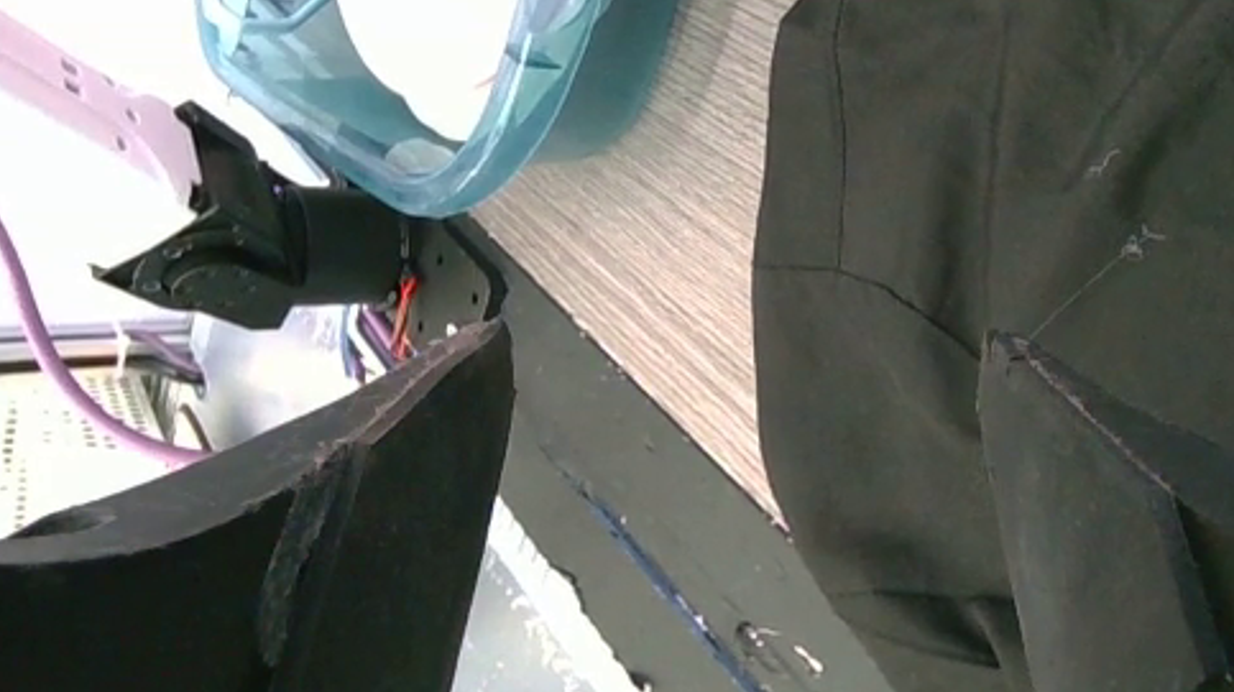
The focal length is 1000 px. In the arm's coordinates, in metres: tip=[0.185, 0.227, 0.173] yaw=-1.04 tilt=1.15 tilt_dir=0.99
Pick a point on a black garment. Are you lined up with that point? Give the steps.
Black garment: at (1166, 264)
Going straight down, the gripper lands at: (1167, 335)
Offset right in the image ≈ 0.001 m
Offset up in the image ≈ 0.019 m
Image right, in the arm's axes = (cos(yaw), sin(yaw)) = (cos(-1.04), sin(-1.04)) = (0.506, -0.862)
Image up, in the arm's axes = (-sin(yaw), cos(yaw)) = (0.862, 0.506)
Move = offset right * image right + offset up * image up = 0.001 * (0.506, -0.862) + 0.019 * (0.862, 0.506) = (0.017, 0.009) m
New position = tip + move = (0.185, 0.227) + (0.017, 0.009) = (0.202, 0.236) m
Length of the move = sqrt(0.017^2 + 0.009^2) = 0.019 m
Lined up (within 0.02 m)? 0.019 < 0.02, so yes
